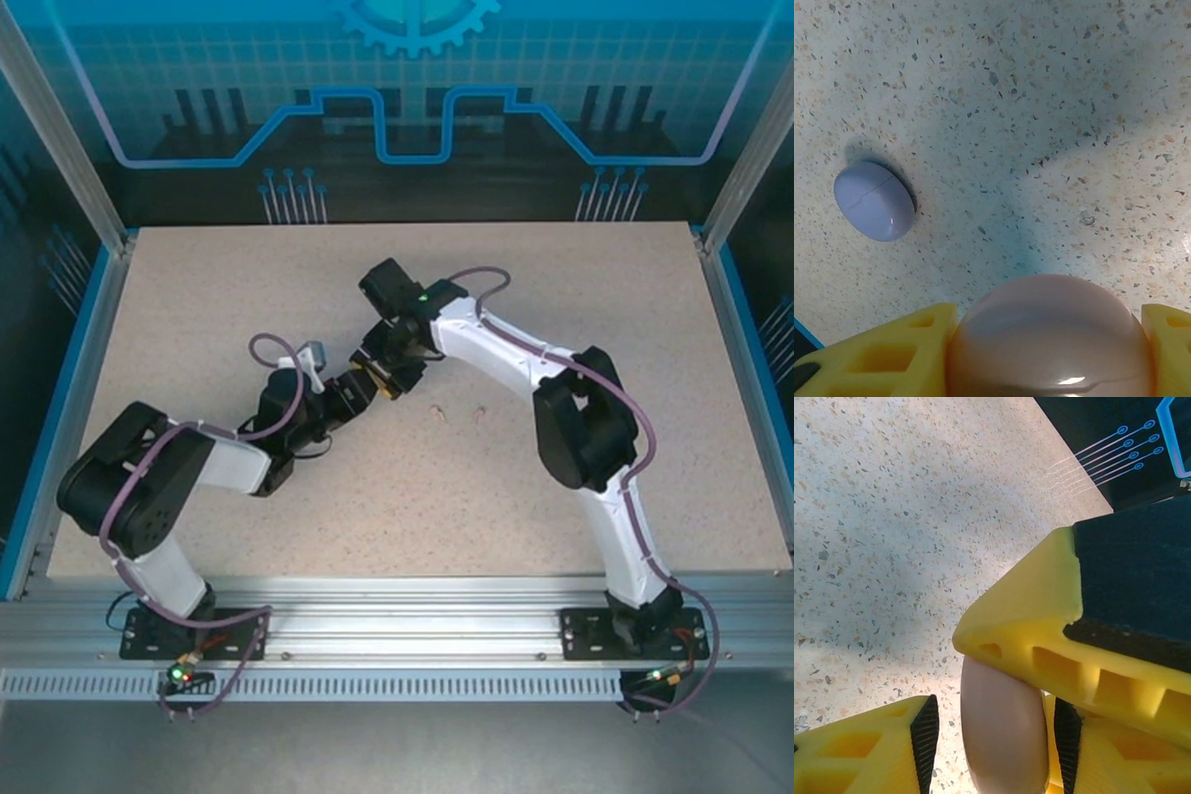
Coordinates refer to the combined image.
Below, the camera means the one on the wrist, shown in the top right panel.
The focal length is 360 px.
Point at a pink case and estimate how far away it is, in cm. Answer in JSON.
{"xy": [1050, 343], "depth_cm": 7.0}
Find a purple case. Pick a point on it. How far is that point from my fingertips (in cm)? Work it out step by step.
Where the fingertips would meet: at (1052, 324), depth ≈ 9.3 cm
Purple case: at (874, 201), depth ≈ 18.9 cm
Ahead = object depth − fingertip depth = 18.9 − 9.3 = 9.6 cm
Right of the fingertips ≈ -9.2 cm
Down from the fingertips ≈ -2.9 cm
Total distance = √(ahead² + right² + down²) = √(9.6² + (-9.2)² + (-2.9)²) = 13.6 cm
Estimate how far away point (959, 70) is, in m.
0.15
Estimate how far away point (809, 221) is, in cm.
28.1
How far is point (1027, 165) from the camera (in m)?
0.16
